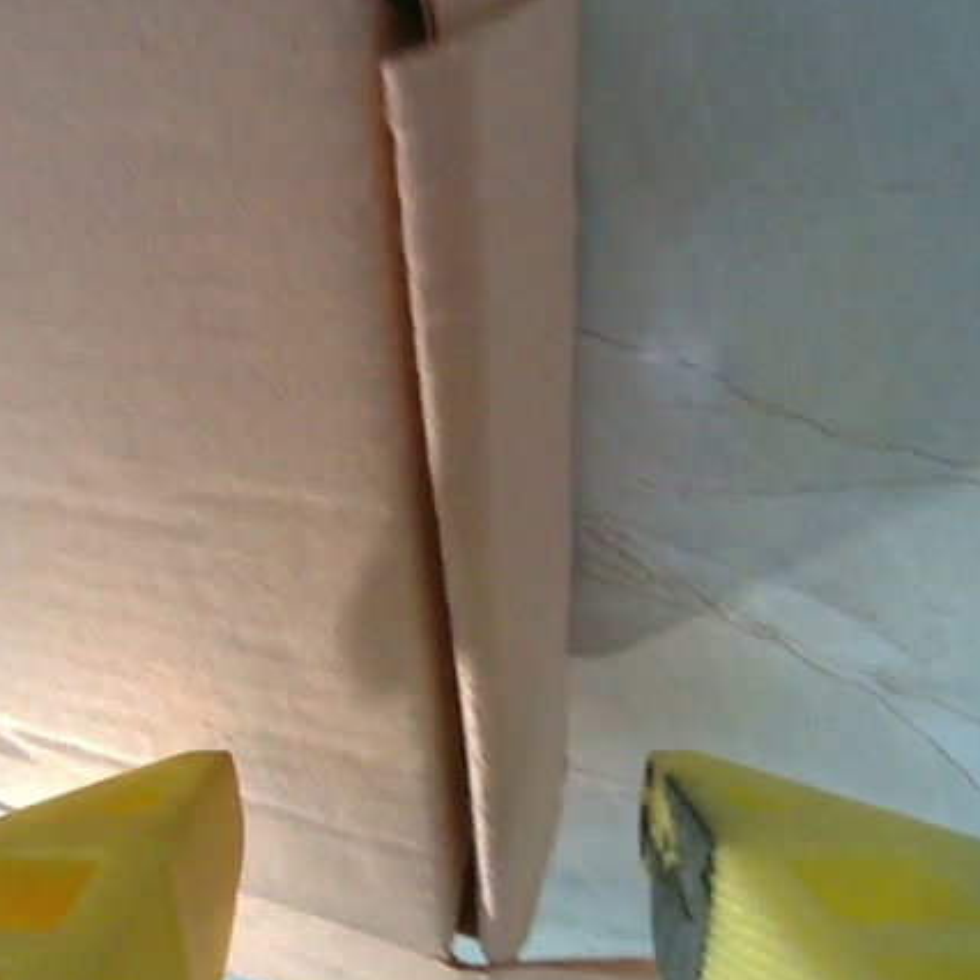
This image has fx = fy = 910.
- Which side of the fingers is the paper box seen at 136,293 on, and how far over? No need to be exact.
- left 3 cm
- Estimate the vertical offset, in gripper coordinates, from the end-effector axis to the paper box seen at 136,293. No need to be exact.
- up 4 cm
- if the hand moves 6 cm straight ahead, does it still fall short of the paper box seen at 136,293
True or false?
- false
